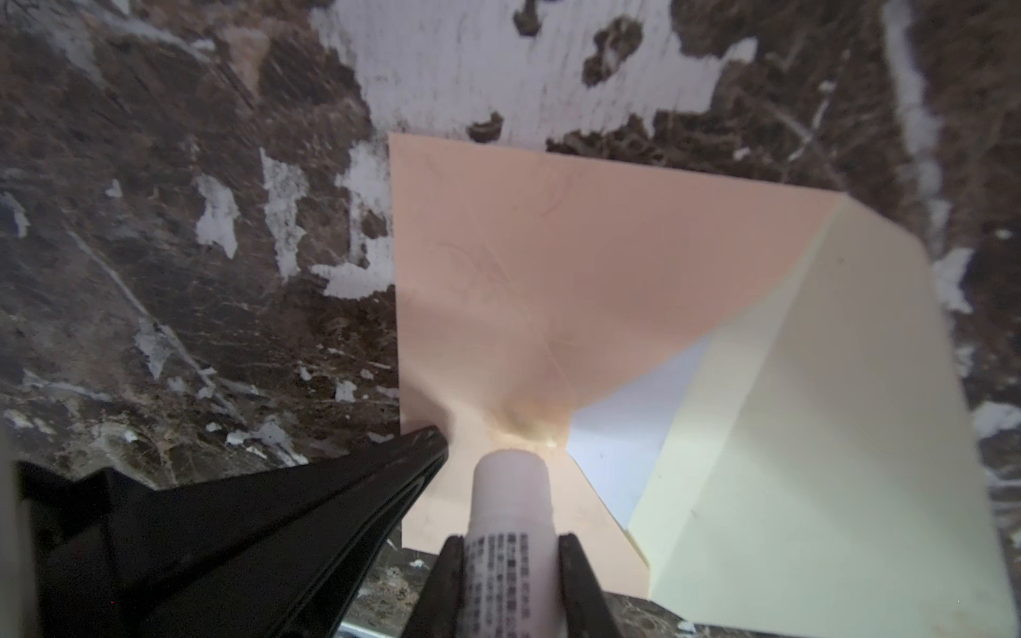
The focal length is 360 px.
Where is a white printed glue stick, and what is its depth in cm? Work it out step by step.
Location: (512, 554)
Opposite edges: (465, 543), (557, 543)
Size in the image = 557 - 465 = 92 px
Real size ≈ 2.2 cm
Depth = focal length * real size / size in the image = 360 * 2.2 / 92 = 8.6 cm
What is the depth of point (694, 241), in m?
0.094
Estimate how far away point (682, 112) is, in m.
0.084
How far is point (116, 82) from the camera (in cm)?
10.1
